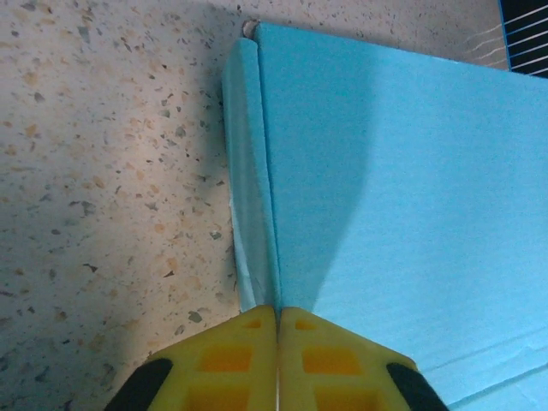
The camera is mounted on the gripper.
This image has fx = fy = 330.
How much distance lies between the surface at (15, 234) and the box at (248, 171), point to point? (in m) 0.062 metres
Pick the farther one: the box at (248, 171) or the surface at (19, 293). the box at (248, 171)
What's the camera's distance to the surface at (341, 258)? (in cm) 12.1 centimetres
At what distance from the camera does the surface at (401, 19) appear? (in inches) 9.3 inches
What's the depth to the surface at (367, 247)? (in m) 0.129 metres
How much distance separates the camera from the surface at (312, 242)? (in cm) 11.5 centimetres
